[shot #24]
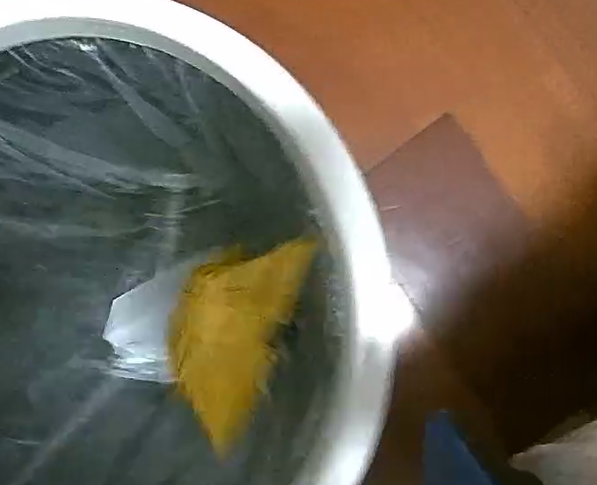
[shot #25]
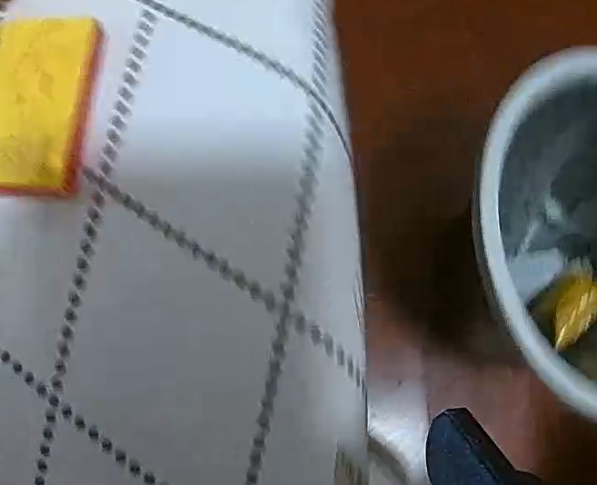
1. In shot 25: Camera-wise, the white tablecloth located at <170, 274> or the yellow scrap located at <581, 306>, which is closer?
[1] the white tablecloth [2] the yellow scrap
1
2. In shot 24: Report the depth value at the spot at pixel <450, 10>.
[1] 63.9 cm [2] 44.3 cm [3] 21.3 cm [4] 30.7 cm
2
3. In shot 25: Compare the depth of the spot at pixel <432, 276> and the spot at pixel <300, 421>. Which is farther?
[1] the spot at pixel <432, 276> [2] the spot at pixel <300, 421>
1
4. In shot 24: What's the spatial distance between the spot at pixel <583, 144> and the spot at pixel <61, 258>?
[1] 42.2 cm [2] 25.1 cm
1
